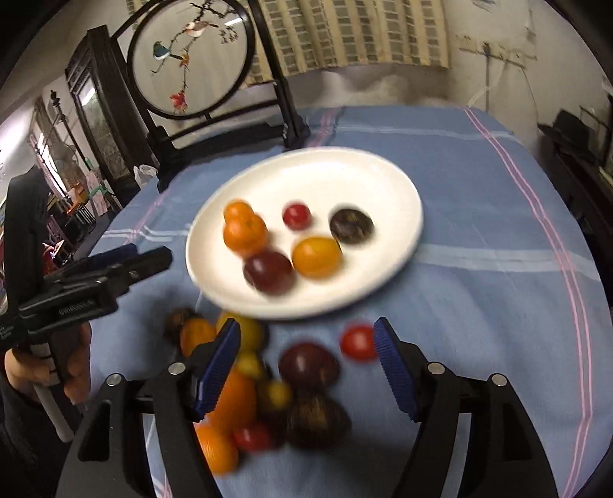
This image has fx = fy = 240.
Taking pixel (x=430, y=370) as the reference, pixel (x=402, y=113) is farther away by 364mm.
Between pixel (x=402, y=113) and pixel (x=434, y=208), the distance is 348mm.
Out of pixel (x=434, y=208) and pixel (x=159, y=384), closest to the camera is pixel (x=159, y=384).
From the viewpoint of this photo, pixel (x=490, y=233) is 192mm away.
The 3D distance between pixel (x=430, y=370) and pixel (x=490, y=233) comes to 203mm.
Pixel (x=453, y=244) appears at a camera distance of 201mm.
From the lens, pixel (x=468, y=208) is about 222mm away.
